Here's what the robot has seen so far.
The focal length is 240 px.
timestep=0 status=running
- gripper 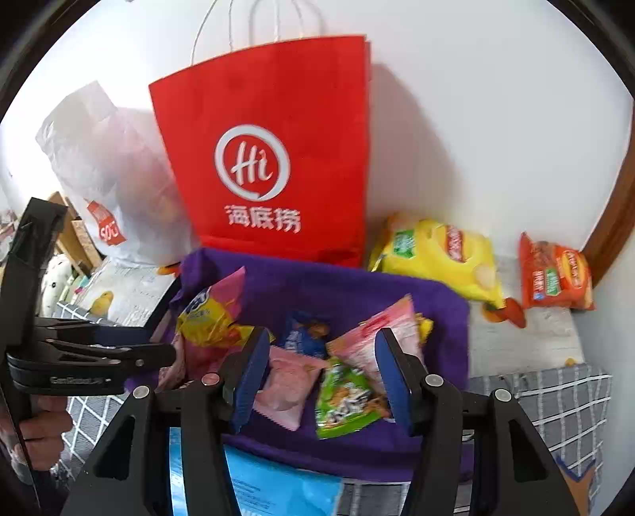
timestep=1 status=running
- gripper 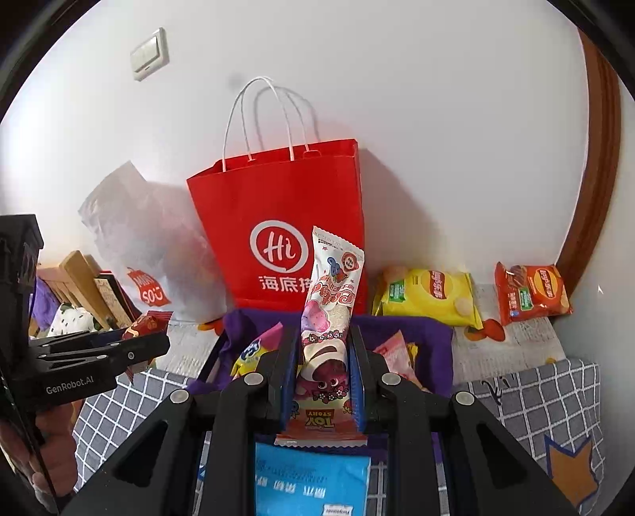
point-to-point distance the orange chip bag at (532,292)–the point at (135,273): 732 mm
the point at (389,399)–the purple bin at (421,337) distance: 294 mm
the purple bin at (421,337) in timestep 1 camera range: 332 mm
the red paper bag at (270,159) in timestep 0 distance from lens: 209 mm
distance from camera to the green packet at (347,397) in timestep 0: 177 mm
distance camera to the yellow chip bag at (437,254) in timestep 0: 279 mm
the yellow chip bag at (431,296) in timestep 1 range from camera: 369 mm
